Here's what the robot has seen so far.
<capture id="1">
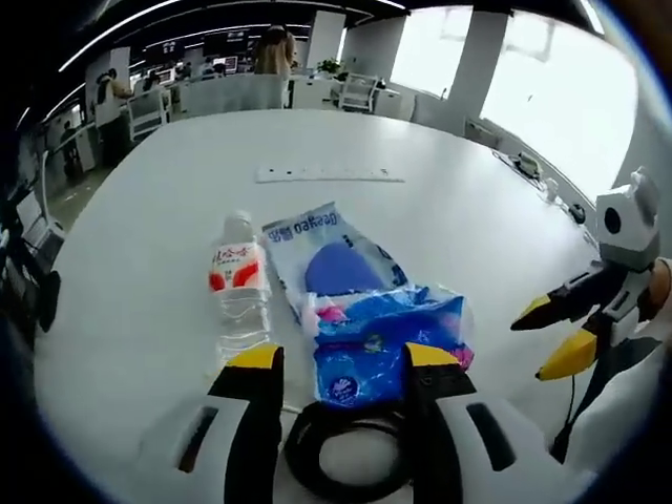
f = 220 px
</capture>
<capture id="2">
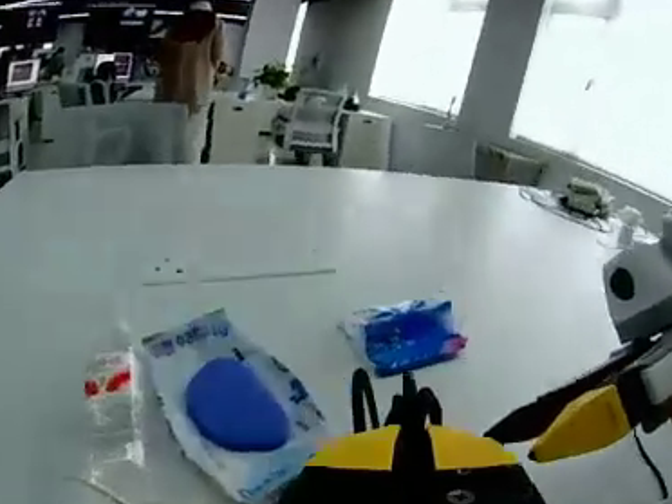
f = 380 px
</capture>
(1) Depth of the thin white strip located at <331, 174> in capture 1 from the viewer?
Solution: 392mm from the camera.
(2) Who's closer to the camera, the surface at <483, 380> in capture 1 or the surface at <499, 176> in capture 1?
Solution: The surface at <483, 380> in capture 1 is closer to the camera.
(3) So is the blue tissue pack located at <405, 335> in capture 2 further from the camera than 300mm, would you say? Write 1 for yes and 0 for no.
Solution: 1
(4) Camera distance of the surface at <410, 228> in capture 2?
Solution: The camera is 787mm from the surface at <410, 228> in capture 2.
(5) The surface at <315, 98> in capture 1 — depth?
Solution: 2454mm or so.
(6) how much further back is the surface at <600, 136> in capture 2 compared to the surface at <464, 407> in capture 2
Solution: by 1596mm
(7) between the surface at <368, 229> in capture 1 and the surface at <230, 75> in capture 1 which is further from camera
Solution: Farther: the surface at <230, 75> in capture 1
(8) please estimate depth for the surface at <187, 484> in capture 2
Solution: Approximately 232mm.
